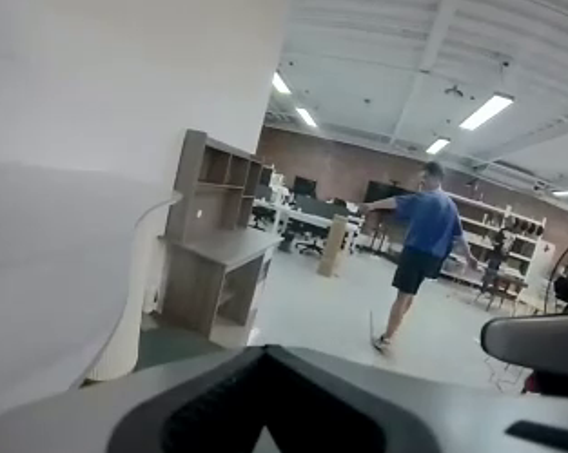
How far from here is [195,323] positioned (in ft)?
4.726

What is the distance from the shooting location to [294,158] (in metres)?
4.862

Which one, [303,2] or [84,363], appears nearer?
[84,363]

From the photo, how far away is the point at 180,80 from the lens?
45.94 inches

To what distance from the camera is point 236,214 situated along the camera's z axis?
197.3cm

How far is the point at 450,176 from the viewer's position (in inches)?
187.46

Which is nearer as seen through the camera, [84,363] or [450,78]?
[84,363]

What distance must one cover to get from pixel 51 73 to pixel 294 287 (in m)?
2.940

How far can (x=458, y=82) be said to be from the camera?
2.640 metres

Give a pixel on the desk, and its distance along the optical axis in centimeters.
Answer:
(213,247), 149.2 centimeters

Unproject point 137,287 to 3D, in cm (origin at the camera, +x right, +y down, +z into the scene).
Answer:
(-51.1, 21.7, 86.9)

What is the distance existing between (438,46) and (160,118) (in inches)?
99.82

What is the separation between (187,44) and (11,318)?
4.537ft

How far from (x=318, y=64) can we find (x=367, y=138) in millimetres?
1737

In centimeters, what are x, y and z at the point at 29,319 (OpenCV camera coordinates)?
(-19.1, 7.3, 15.3)

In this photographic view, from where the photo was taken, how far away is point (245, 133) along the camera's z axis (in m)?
2.011

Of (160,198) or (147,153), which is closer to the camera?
(160,198)

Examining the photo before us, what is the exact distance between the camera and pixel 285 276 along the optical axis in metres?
3.419
